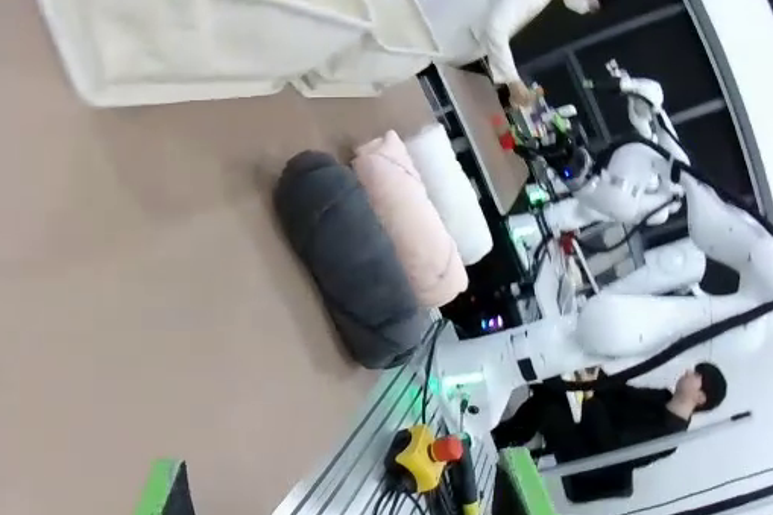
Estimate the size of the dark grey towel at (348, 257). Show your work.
Real span ≈ 20.7 cm
Edges: (294, 156), (403, 360)
Span in pixels = √((403 − 294)² + (360 − 156)²) = 231 px
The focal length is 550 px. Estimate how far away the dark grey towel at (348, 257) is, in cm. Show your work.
Distance from the camera = focal length × real span / span in pixels = 550 × 20.7 / 231 = 49.3 cm
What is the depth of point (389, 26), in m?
0.77
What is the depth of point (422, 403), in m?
0.94
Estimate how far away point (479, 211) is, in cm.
80.7
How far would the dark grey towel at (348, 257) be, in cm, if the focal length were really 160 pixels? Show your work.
Distance from the camera = focal length × real span / span in pixels = 160 × 20.7 / 231 = 14.3 cm
